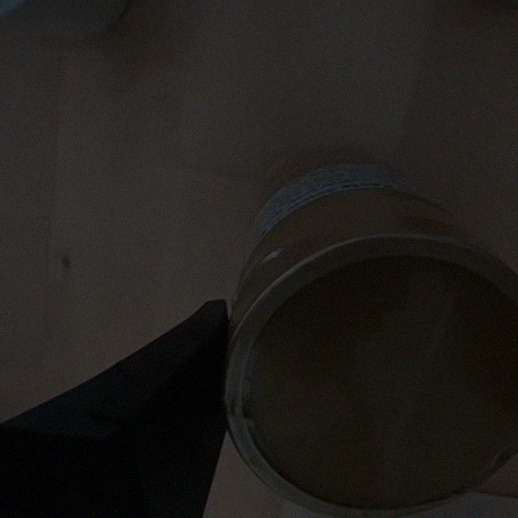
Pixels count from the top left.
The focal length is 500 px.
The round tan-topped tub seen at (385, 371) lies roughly 2.4 centimetres from the fingertips.
